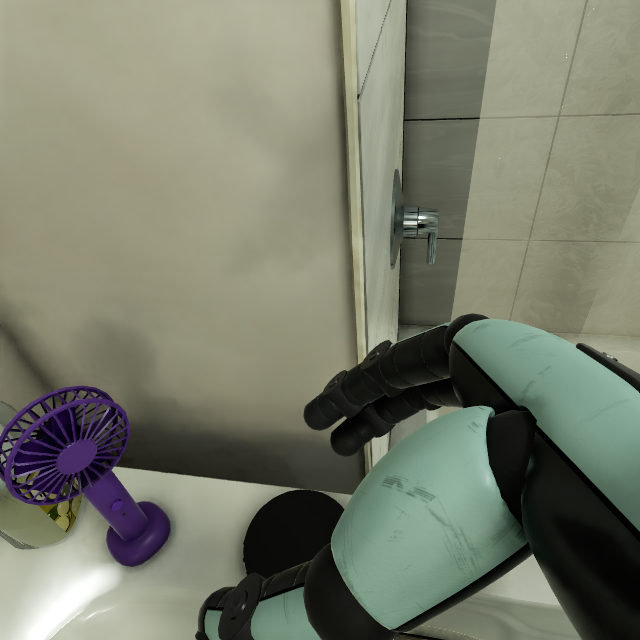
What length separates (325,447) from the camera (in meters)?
0.615

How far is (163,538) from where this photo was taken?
486mm

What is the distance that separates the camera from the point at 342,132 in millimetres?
332

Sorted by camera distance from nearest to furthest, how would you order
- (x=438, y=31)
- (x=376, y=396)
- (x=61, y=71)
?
(x=376, y=396), (x=61, y=71), (x=438, y=31)

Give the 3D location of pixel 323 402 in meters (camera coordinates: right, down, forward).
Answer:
(0.001, 0.029, 0.167)

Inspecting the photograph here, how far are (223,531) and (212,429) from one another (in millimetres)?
163

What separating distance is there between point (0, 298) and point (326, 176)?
1.303 feet

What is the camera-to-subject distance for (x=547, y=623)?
93.2 centimetres

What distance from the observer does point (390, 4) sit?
521mm

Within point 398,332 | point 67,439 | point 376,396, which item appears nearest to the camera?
point 376,396

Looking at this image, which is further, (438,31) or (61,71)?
(438,31)

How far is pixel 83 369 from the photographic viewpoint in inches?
23.16

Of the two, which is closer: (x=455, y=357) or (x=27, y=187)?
(x=455, y=357)

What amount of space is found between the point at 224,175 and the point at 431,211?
0.505 meters

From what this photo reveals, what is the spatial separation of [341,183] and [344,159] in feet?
0.062

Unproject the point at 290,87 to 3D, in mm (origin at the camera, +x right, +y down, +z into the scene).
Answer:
(-19, -153, 317)

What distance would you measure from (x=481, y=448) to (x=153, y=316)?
469 millimetres

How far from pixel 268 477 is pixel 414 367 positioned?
2.010 feet

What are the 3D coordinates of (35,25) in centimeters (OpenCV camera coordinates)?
(-18.8, -19.5, 31.8)

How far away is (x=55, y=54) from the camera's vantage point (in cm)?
32.9

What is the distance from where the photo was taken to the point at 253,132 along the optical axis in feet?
1.124

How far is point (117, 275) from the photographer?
0.466 metres

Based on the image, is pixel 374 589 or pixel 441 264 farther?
pixel 441 264
